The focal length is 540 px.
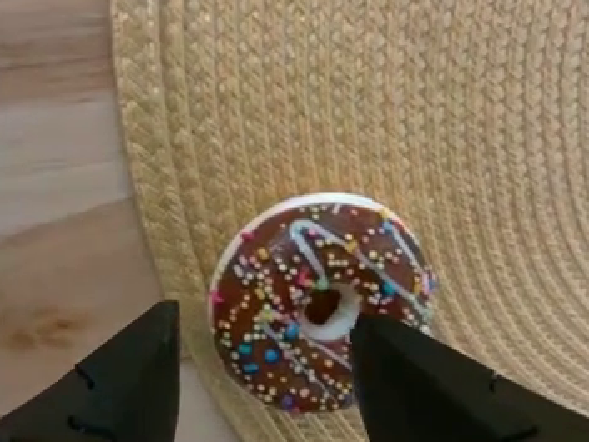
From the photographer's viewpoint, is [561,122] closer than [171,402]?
No

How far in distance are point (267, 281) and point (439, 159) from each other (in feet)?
0.175

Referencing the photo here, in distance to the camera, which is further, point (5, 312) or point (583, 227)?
point (583, 227)

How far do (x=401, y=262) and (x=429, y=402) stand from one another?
35 mm

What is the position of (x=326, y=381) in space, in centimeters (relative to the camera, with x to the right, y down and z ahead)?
(0.6, 3.3, 11.1)

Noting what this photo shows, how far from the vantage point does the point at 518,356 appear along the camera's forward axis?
15.6cm

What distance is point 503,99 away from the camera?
0.433 ft

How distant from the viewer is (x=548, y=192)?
0.475ft

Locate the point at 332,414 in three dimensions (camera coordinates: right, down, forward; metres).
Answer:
(0.009, 0.049, 0.138)

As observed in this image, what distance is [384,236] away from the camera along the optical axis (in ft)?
0.351

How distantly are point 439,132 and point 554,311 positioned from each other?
0.065 metres

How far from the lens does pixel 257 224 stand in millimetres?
105

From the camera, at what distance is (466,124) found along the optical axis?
0.428ft

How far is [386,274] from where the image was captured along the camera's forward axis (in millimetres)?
108

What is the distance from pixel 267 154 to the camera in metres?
0.114

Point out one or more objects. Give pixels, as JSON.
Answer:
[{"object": "sprinkled chocolate ring donut", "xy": [319, 302]}]

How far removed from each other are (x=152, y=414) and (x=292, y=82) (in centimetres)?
7.0

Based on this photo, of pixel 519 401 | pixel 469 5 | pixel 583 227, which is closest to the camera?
pixel 519 401
